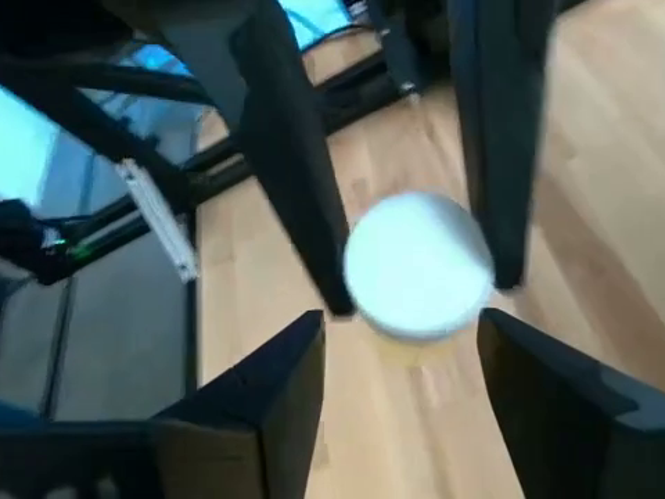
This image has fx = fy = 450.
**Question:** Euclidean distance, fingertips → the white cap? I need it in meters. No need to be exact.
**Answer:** Around 0.03 m, I'd say.

